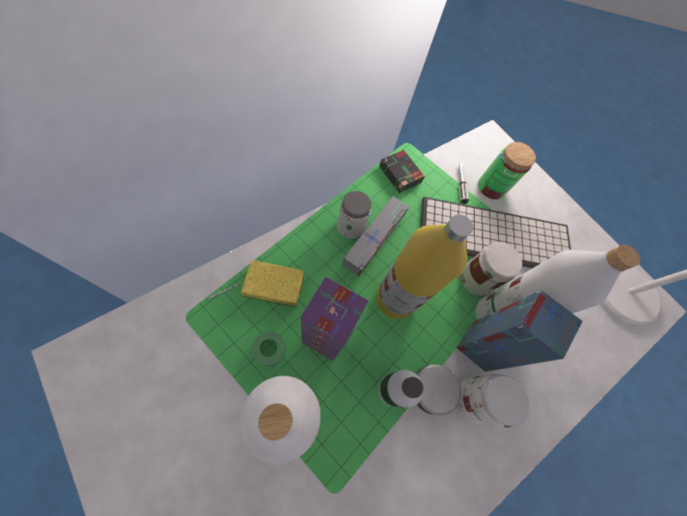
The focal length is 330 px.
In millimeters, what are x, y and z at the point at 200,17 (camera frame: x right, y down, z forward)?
(-255, -428, 585)

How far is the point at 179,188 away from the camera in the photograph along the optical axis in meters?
0.889

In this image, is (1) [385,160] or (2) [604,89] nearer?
(1) [385,160]

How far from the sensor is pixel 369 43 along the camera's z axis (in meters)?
0.856

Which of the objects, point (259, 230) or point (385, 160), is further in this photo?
point (259, 230)

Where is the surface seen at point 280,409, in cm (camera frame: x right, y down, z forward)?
(-5.8, 13.8, 29.9)

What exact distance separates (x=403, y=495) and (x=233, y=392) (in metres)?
0.336

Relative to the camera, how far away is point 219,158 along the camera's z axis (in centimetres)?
88.4

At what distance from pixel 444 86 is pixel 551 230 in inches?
56.44

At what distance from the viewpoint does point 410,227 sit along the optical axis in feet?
2.483

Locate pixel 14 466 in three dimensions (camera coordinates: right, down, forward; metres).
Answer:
(-0.992, 0.627, 0.989)

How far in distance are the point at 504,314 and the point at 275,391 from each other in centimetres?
39.9

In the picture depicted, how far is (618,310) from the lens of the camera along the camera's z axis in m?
0.709

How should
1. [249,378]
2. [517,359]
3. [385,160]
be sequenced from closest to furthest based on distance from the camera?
[517,359] → [249,378] → [385,160]

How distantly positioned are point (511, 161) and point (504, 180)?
0.051 meters

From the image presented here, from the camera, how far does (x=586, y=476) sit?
114.9 cm

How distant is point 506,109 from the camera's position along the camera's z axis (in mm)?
1857

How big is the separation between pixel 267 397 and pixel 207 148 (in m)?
0.701

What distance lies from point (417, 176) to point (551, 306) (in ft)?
1.385

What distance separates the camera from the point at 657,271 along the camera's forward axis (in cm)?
152.8

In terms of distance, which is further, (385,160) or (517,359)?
(385,160)

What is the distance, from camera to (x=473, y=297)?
2.308ft

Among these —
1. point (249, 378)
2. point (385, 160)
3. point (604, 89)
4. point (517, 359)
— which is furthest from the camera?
point (604, 89)
